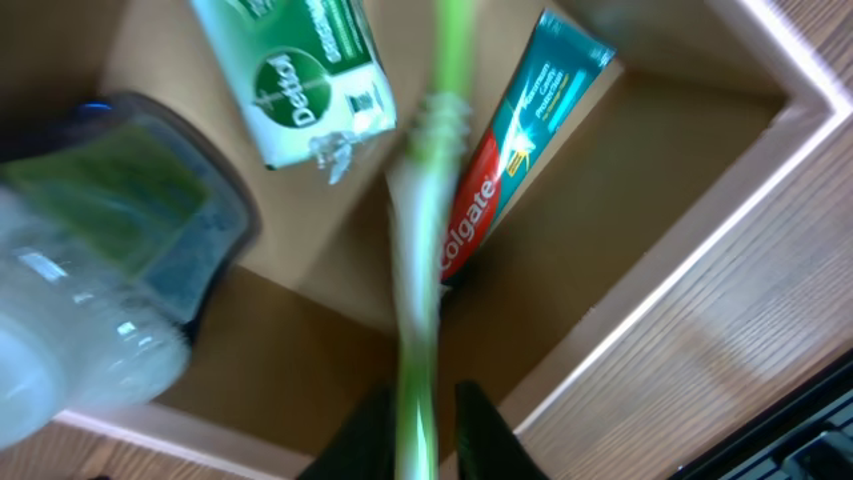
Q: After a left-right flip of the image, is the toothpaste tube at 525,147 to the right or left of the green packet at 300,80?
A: left
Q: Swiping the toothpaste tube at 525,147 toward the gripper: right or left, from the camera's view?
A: left
